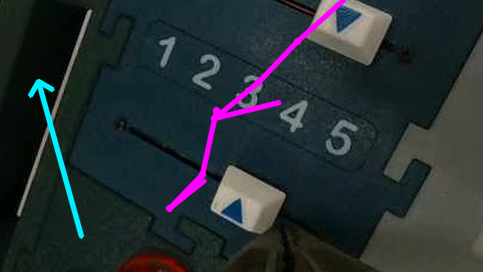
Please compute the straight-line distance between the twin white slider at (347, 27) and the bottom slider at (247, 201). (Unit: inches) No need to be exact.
roughly 2 inches

